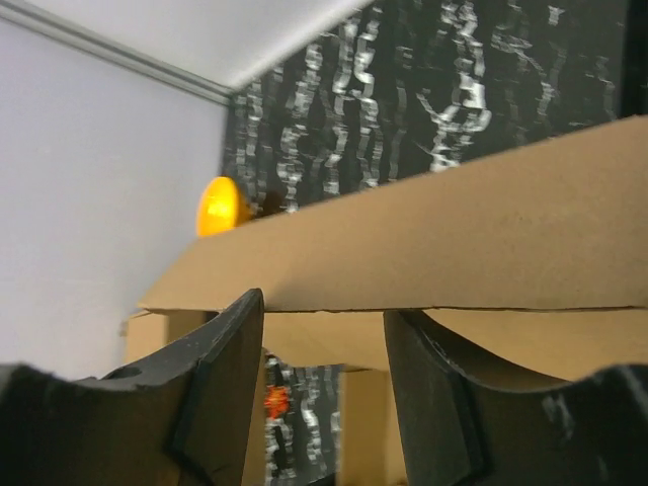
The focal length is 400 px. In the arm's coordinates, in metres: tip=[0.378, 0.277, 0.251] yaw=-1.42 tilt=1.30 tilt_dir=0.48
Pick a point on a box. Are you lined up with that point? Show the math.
Box: at (518, 245)
Spot straight below the gripper: (323, 298)
Error right in the picture ≈ 0.068 m
Error up in the picture ≈ 0.009 m
Picture right, in the arm's axes = (cos(yaw), sin(yaw)) = (cos(-1.42), sin(-1.42)) = (0.150, -0.989)
Picture up, in the arm's axes = (-sin(yaw), cos(yaw)) = (0.989, 0.150)
Move = error right × picture right + error up × picture up = 0.068 × (0.150, -0.989) + 0.009 × (0.989, 0.150) = (0.019, -0.066) m
Target = tip + move = (0.378, 0.277) + (0.019, -0.066) = (0.397, 0.211) m
Length of the move = √(0.019² + (-0.066)²) = 0.069 m
Lined up (within 0.02 m)? 0.069 ≥ 0.02, so no
